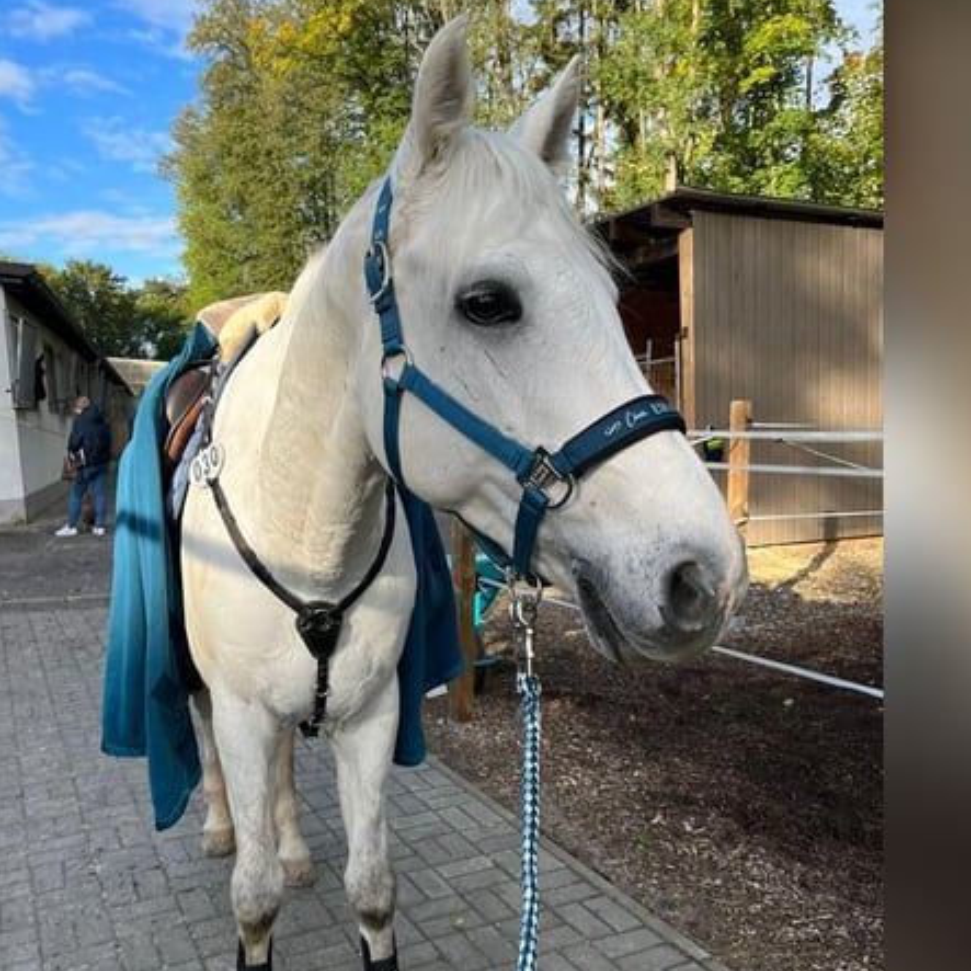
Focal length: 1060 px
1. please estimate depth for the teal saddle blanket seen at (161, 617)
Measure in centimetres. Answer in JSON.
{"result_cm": 204.3}
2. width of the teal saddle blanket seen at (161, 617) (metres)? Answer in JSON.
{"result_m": 0.669}
